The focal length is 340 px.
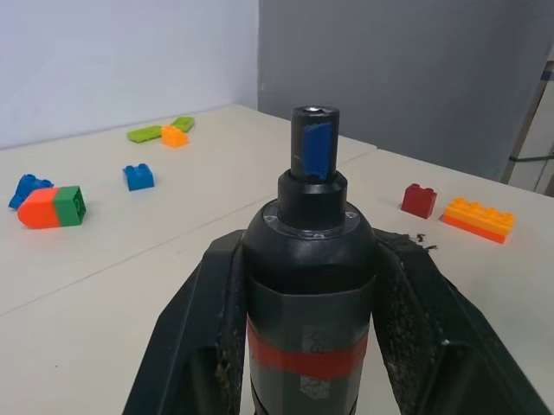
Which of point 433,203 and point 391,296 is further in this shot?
point 433,203

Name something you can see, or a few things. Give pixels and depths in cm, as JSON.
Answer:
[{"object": "black screwdriver", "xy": [310, 259], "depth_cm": 7.2}, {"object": "red brick", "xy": [420, 199], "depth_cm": 37.6}, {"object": "orange brick", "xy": [478, 217], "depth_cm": 34.6}]

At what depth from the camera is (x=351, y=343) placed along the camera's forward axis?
8.2 centimetres

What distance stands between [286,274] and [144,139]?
551mm

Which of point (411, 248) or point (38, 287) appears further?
point (38, 287)

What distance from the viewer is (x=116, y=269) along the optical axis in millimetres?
286

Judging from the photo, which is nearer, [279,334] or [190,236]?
[279,334]

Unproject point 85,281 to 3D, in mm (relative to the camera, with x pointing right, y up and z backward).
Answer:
(-156, -57, -272)

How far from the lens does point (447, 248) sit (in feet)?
1.085

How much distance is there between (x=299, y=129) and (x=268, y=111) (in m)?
0.779

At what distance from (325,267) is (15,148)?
614 millimetres

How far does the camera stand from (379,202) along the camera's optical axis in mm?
405

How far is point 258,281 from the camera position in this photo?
0.254 feet

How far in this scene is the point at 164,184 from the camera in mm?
422

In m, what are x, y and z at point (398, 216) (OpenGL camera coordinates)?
(0.134, -0.007, -0.380)

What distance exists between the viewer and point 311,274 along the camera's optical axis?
72 mm

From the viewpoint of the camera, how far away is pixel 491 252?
1.070 ft
